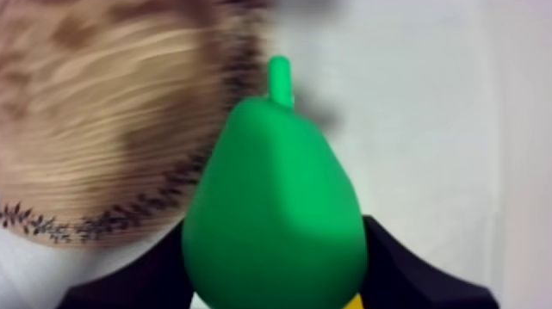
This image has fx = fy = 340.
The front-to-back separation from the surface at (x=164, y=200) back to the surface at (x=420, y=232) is 3 in.
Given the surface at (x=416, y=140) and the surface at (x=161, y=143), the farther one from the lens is the surface at (x=416, y=140).
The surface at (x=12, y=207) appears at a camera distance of 8 in.
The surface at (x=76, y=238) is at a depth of 9 in.
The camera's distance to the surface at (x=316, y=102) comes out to 10 in.
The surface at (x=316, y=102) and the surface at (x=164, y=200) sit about 5 in from each other.
